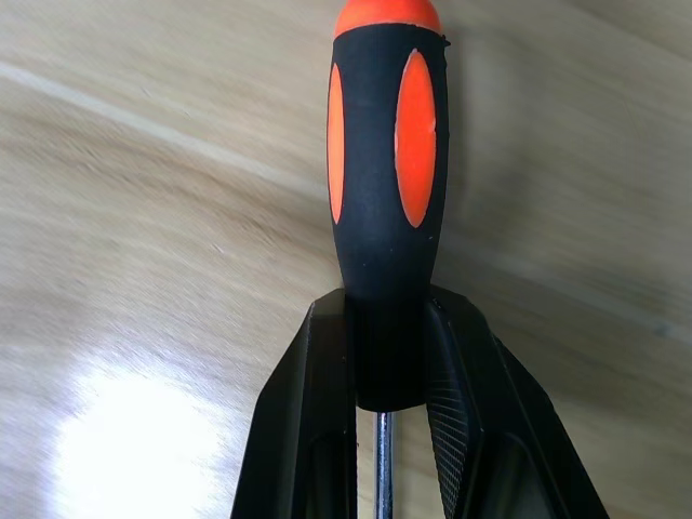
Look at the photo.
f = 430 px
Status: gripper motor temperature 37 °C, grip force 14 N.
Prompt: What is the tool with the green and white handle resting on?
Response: The tool's handle is actually black and orange, and it is over a wood-grain surface.

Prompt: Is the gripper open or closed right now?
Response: Partly open, around the screwdriver handle.

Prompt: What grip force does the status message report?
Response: 14 N

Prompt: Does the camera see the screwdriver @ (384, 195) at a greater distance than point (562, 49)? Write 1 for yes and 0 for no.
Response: 0

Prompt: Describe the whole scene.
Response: A screwdriver with a black and orange handle is between two black gripper fingers, with its metal shaft pointing toward the bottom of the view. Behind it is a light wood-grain surface with a bright glare at the lower left.

